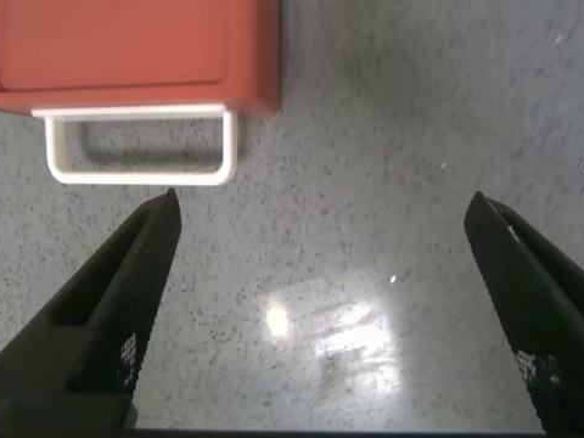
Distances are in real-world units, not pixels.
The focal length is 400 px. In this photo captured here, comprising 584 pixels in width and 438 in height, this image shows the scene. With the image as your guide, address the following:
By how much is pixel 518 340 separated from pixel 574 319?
20 mm

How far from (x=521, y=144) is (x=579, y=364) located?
248mm

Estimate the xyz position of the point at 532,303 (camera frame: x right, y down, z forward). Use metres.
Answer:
(0.055, 0.019, 0.089)

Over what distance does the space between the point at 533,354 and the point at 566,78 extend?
260mm

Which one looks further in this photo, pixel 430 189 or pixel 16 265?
pixel 16 265

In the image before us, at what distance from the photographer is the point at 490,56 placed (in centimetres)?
27.7

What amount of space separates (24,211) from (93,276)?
33.9cm

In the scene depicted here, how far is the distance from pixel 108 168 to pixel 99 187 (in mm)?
20

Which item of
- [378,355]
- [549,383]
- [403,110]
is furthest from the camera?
[378,355]

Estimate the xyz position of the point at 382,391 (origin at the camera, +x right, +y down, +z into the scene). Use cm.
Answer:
(7.3, 13.9, 31.7)

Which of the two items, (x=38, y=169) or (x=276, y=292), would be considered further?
(x=38, y=169)

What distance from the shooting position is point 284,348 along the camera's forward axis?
0.328 m

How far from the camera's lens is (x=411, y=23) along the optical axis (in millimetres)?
285

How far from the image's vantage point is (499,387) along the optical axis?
0.300m

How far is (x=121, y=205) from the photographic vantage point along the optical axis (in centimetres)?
34.1

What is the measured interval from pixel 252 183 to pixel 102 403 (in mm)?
263

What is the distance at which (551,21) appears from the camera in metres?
0.268

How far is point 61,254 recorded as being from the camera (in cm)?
35.6

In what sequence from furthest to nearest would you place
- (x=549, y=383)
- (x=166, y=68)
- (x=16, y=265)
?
1. (x=16, y=265)
2. (x=166, y=68)
3. (x=549, y=383)

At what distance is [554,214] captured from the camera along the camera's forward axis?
0.281 meters

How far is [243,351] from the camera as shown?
13.18 inches

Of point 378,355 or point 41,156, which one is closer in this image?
point 378,355

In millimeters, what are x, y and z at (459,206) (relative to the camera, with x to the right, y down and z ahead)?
(124, -9, 292)
